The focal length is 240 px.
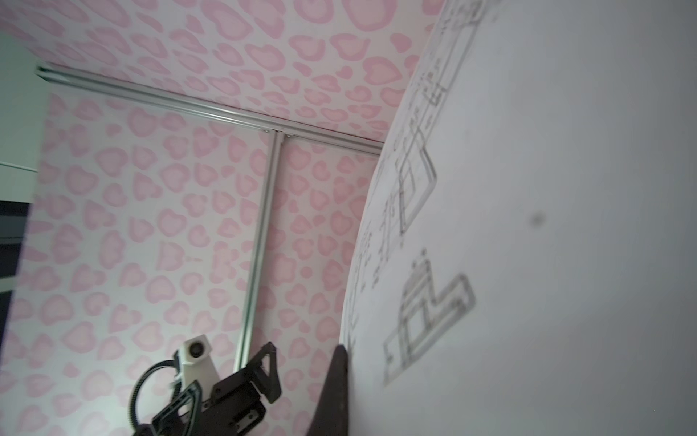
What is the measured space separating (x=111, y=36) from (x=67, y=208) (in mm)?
418

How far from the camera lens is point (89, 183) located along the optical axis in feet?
2.019

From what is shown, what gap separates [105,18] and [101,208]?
415mm

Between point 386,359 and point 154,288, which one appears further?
point 154,288

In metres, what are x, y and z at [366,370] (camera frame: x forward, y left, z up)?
(0.073, -0.006, -0.042)

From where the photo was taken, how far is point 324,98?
21.64 inches

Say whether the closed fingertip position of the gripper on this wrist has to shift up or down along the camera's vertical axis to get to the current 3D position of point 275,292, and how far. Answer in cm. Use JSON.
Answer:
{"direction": "down", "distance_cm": 14.6}

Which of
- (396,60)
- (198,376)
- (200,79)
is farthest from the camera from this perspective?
(200,79)

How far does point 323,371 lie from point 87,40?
909mm

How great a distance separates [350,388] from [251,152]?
70.7cm

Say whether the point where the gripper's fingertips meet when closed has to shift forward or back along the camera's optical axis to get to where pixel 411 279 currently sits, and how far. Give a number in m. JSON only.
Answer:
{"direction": "back", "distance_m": 0.027}

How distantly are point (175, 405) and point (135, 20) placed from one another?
0.558 meters

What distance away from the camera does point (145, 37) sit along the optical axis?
45.1cm

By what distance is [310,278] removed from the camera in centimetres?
71.9

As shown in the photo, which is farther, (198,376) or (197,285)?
(197,285)

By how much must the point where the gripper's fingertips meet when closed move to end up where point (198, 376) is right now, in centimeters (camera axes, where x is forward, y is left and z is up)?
(24.6, 20.7, -15.6)

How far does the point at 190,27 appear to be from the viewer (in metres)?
0.413

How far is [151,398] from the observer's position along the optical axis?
631 mm

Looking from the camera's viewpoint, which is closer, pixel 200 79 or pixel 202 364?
pixel 202 364

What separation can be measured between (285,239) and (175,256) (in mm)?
289

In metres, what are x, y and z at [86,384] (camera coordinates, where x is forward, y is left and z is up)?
(0.607, 0.650, -0.388)

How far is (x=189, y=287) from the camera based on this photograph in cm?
65.6

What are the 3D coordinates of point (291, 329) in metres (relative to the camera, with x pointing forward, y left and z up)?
(0.705, 0.158, -0.300)

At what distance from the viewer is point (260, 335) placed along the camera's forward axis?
68.6 cm

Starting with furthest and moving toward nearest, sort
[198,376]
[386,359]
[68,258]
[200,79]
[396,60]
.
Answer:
[68,258] → [200,79] → [396,60] → [198,376] → [386,359]

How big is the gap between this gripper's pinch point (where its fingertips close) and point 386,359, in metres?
0.033

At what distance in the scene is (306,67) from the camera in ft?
1.500
